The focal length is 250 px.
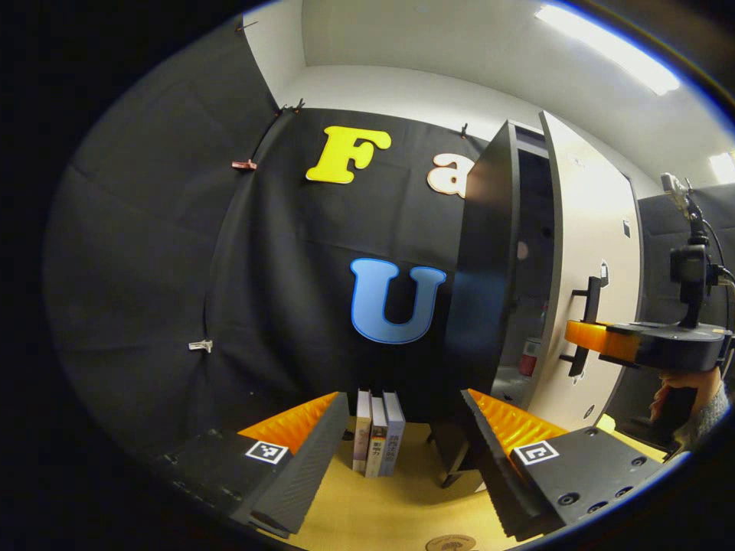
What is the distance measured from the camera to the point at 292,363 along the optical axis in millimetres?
768

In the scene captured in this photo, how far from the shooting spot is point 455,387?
46.4cm

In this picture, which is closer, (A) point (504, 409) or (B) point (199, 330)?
(A) point (504, 409)

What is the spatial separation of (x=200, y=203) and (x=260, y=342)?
21.76 inches

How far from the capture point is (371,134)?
864 mm

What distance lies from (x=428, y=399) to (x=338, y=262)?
0.635m

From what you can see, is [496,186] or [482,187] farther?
[482,187]

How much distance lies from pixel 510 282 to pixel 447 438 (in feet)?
1.357

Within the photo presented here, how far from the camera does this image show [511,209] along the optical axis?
34.1cm

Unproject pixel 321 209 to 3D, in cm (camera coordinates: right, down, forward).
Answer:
(-16.2, -25.7, 80.7)

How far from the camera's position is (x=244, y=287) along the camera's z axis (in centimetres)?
75.9

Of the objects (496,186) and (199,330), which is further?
(199,330)

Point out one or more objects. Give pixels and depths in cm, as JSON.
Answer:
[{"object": "bottle", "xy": [530, 357], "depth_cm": 43.6}]

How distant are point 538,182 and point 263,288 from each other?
36.48 inches

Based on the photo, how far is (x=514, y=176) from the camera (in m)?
0.341

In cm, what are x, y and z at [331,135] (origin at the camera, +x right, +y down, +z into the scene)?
(-17.1, -64.5, 84.1)

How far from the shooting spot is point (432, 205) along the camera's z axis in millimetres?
844

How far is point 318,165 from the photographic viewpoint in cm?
82.0
